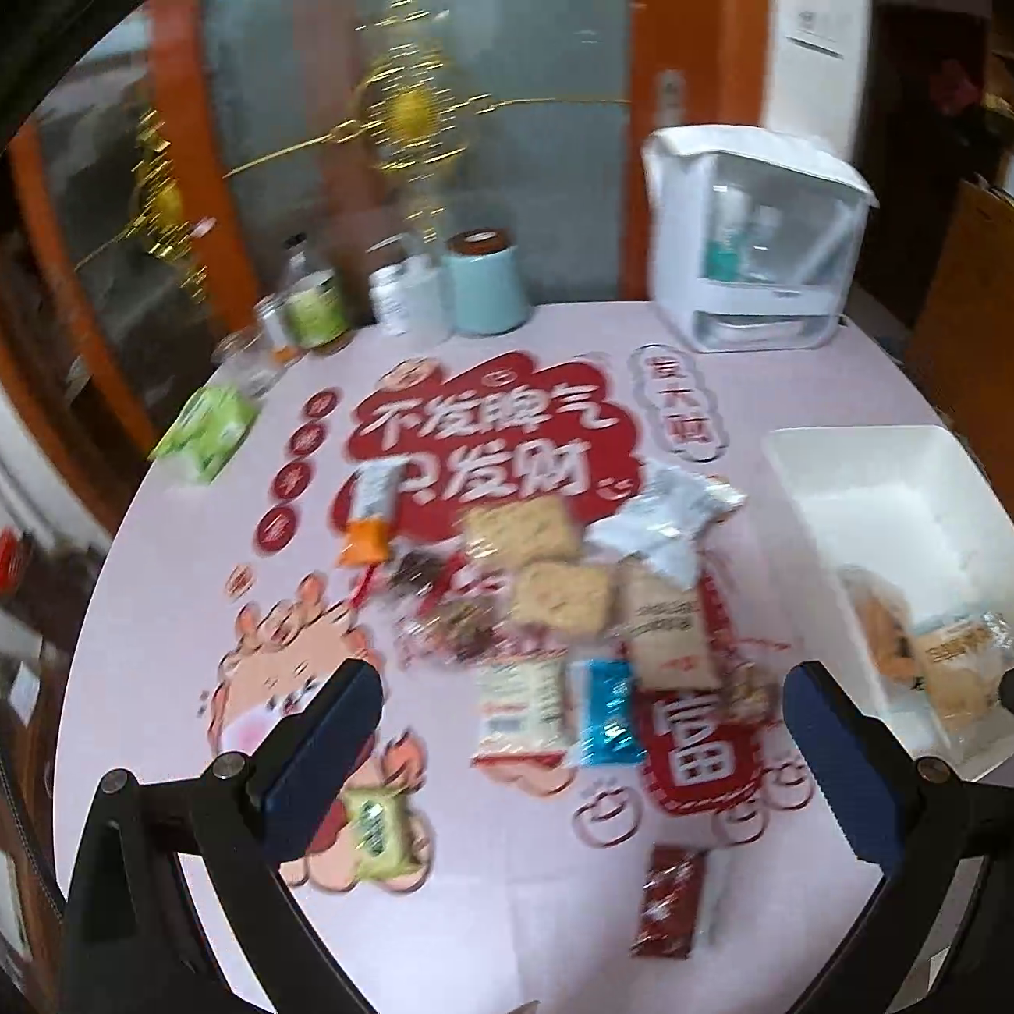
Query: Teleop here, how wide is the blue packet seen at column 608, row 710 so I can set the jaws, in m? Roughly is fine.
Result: ~0.04 metres
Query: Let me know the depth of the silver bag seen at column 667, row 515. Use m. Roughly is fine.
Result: ~0.36 metres
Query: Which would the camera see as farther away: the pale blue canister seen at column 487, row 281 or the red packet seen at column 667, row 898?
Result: The pale blue canister
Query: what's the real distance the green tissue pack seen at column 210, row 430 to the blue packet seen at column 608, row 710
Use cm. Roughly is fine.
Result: ~58 centimetres
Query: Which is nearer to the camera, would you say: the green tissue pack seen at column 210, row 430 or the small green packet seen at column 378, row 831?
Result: The small green packet
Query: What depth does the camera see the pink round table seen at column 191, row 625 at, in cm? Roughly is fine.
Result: ~36 centimetres
